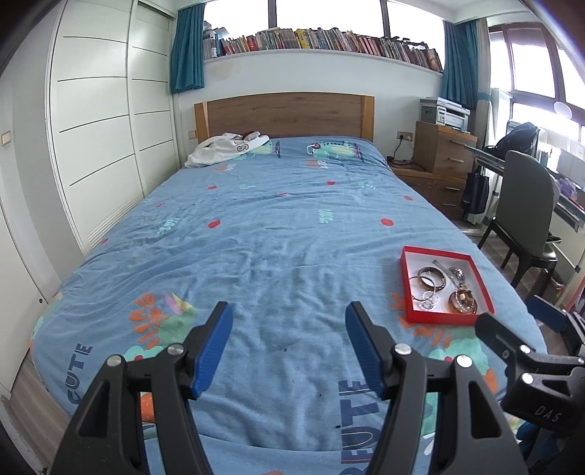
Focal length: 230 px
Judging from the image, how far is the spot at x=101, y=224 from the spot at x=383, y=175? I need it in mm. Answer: 1656 millimetres
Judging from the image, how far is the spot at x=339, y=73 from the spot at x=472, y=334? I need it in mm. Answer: 2005 millimetres
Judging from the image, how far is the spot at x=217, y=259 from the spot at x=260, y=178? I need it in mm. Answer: 631 millimetres
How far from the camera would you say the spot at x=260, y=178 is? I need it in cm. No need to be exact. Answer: 105 centimetres
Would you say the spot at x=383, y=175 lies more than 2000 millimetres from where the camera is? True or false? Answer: false
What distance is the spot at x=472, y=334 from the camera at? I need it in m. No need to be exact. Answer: 0.30 metres
